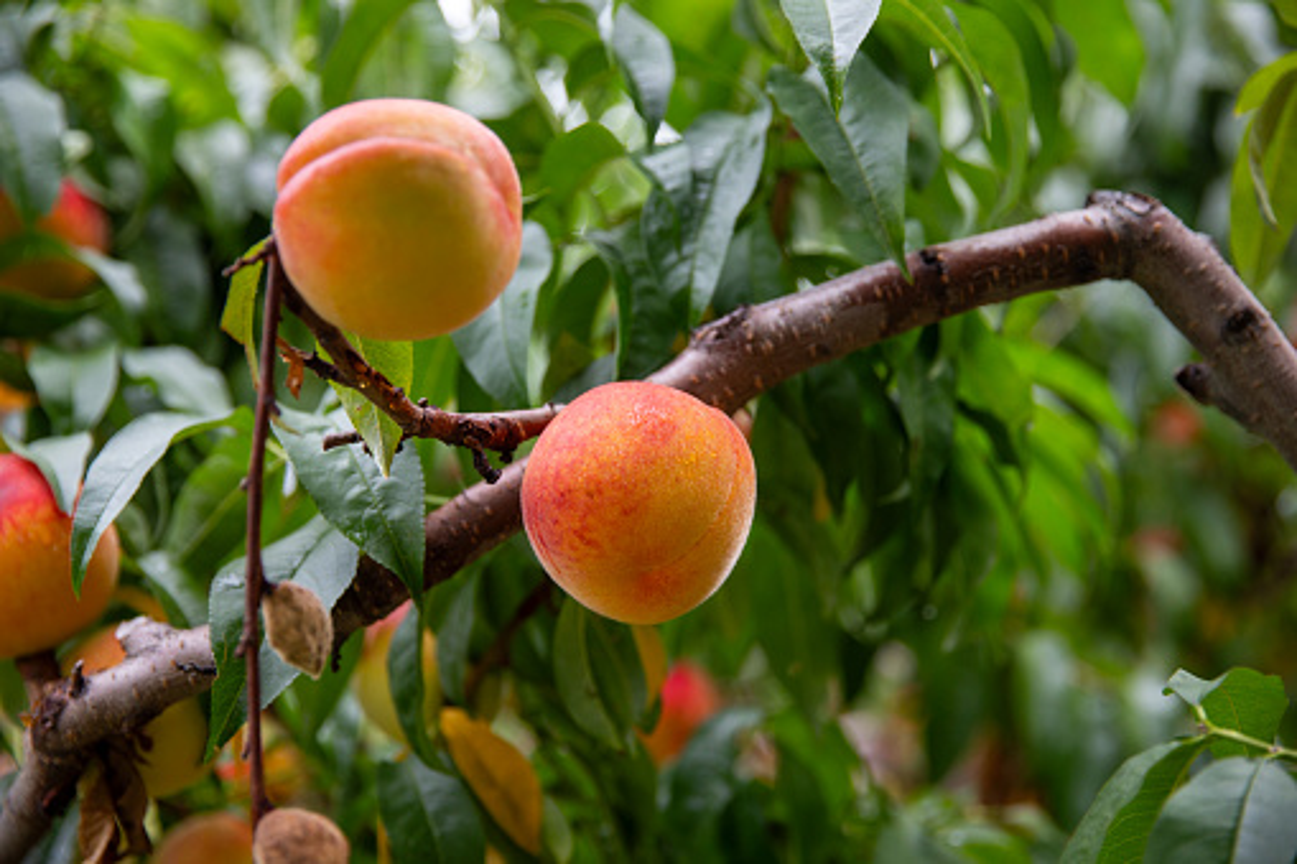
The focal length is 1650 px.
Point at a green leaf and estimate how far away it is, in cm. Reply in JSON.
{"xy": [228, 607], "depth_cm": 47.1}
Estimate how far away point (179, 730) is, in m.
0.563
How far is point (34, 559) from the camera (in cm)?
54.7
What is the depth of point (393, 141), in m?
0.401
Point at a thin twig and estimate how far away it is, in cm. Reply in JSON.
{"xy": [256, 541], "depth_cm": 38.0}
